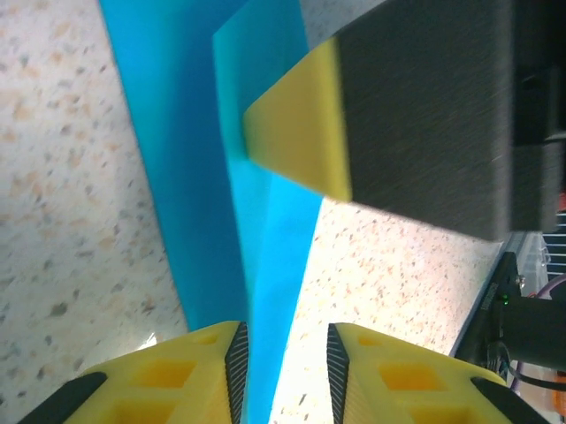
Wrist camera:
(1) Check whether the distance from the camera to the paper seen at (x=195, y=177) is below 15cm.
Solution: yep
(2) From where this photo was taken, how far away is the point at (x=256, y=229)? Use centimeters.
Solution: 13.1
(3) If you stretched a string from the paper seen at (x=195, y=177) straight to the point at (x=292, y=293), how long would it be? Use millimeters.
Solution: 68
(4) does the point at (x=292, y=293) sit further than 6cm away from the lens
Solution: yep
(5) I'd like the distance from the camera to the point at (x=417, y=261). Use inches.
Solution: 9.5
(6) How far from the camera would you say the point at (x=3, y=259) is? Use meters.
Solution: 0.083
